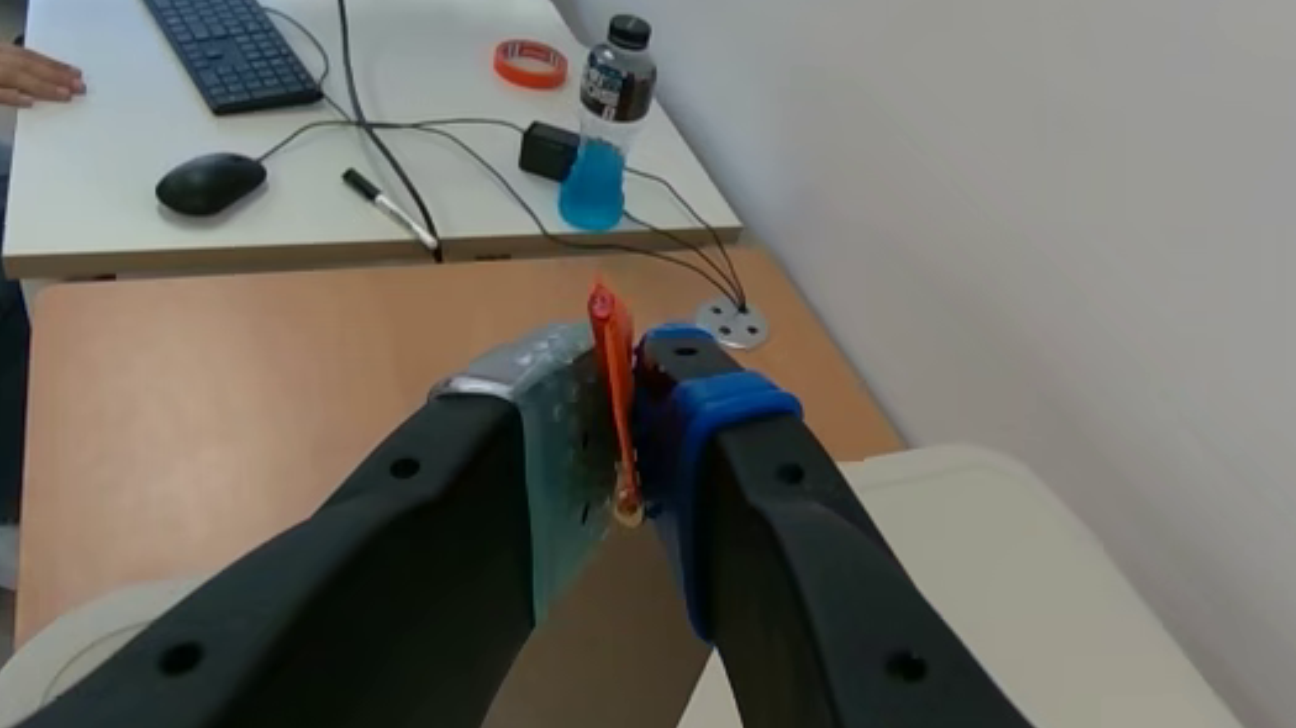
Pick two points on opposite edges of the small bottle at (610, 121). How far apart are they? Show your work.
Physical size ≈ 22.2 cm
Opposite edges: (589, 229), (631, 16)
Size in pixels = √((631 − 589)² + (229 − 16)²) = 217 px
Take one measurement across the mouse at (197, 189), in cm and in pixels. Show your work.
Physical size ≈ 9.0 cm
Opposite edges: (164, 206), (255, 161)
Size in pixels = √((255 − 164)² + (206 − 161)²) = 102 px
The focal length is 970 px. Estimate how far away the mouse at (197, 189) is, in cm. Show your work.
Distance = focal length × physical size / size in pixels = 970 × 9.0 / 102 = 85.6 cm
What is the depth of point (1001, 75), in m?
0.765
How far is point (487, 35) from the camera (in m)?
1.245
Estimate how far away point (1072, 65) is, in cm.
70.4
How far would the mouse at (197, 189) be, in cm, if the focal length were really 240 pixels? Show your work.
Distance = focal length × physical size / size in pixels = 240 × 9.0 / 102 = 21.2 cm
